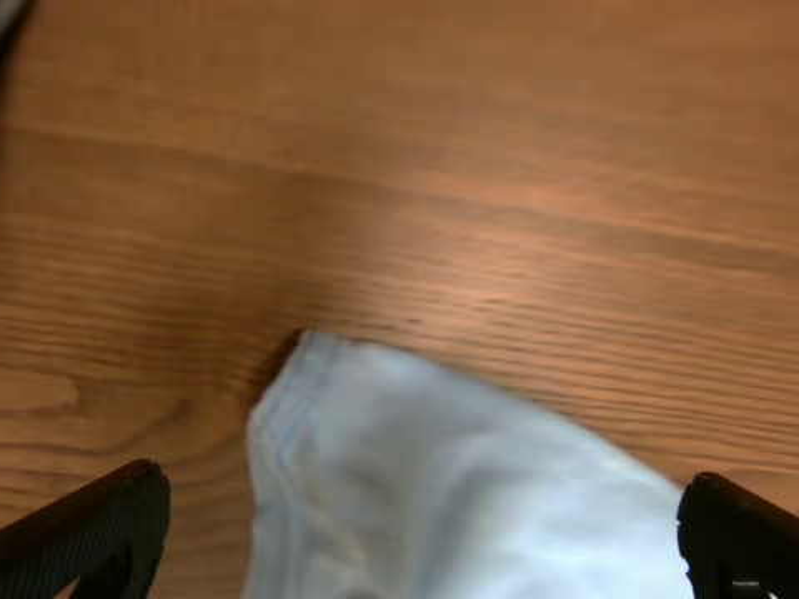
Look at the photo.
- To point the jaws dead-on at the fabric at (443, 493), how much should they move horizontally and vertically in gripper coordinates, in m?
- The gripper should go 0.007 m to the right and 0.090 m down.
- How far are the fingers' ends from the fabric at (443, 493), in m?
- Distance is 0.126 m.
